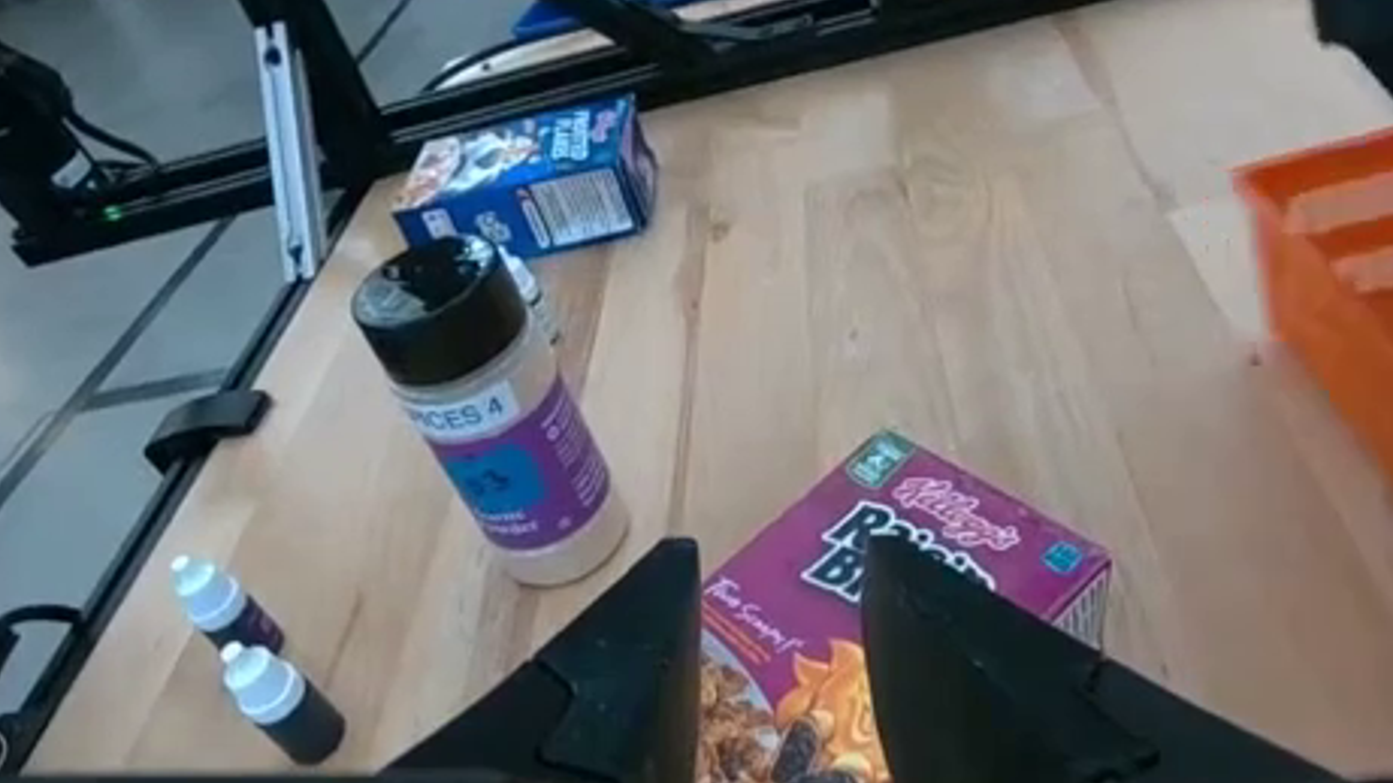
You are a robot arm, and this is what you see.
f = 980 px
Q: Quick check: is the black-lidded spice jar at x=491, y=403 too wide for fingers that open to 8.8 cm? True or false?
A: False
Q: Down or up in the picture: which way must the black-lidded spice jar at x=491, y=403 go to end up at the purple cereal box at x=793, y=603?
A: Down
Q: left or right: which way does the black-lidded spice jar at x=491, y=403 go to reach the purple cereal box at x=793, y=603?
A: Right
